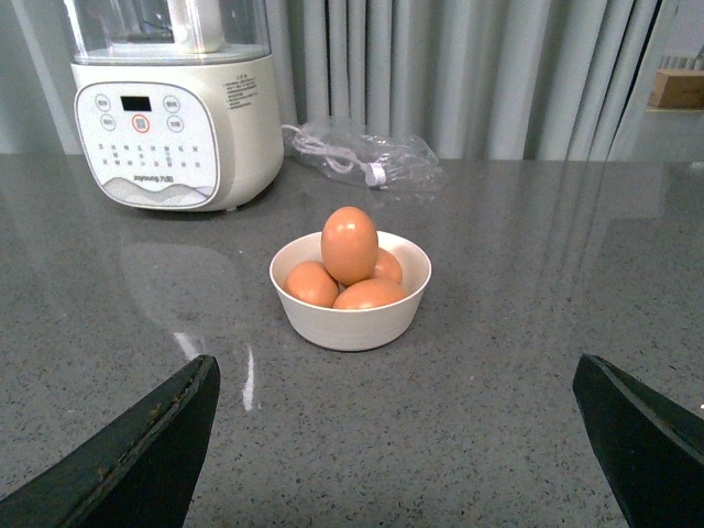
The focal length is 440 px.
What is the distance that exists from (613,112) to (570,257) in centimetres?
37.8

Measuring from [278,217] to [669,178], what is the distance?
56.7 cm

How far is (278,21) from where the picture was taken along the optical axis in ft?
2.021

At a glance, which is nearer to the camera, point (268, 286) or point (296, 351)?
point (296, 351)

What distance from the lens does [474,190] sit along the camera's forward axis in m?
0.597

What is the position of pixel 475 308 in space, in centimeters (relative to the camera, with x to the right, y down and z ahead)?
(10.0, 3.2, 35.6)

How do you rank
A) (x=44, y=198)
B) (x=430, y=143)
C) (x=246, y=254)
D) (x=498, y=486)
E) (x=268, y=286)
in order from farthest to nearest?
(x=430, y=143)
(x=44, y=198)
(x=246, y=254)
(x=268, y=286)
(x=498, y=486)

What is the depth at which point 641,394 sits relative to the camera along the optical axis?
0.082m

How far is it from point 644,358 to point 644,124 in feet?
1.771

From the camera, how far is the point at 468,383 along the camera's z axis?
28.4 cm

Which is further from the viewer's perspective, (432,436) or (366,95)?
(366,95)

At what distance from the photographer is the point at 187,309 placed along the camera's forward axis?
35.6 centimetres

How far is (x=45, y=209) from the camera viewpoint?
1.781ft

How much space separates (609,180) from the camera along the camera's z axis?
628 millimetres

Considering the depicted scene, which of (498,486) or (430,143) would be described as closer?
(498,486)

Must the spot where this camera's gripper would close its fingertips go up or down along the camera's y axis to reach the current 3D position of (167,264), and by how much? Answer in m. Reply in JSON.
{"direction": "up", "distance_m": 0.027}

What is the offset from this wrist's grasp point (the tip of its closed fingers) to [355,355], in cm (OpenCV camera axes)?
(-0.6, 3.8, 20.8)

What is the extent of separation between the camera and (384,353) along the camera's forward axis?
30.9cm

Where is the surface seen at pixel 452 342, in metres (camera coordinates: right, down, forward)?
(0.073, 0.053, 0.319)

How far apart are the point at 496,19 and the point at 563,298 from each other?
1.537 ft

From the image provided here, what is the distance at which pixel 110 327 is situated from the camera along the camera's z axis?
1.104 feet

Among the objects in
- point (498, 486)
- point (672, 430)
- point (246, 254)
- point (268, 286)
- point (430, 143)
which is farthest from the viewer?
point (430, 143)

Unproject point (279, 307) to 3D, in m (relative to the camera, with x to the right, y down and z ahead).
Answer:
(-0.060, 0.031, 0.359)

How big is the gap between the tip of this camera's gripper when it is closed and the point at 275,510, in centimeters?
15.3

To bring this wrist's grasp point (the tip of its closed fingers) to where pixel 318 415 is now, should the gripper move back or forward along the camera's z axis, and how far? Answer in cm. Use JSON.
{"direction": "forward", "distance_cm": 16.2}

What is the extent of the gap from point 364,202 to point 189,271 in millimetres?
239

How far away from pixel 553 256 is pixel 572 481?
25.6 cm
